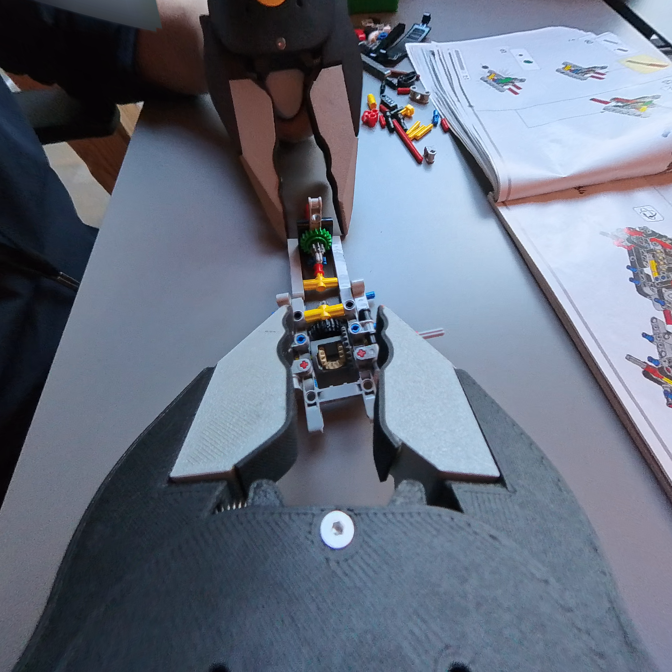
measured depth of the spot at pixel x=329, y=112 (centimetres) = 19
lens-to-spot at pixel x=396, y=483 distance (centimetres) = 8
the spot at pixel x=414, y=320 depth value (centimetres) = 19
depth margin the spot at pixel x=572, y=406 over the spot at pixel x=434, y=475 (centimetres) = 10
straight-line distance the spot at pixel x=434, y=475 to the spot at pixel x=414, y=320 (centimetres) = 14
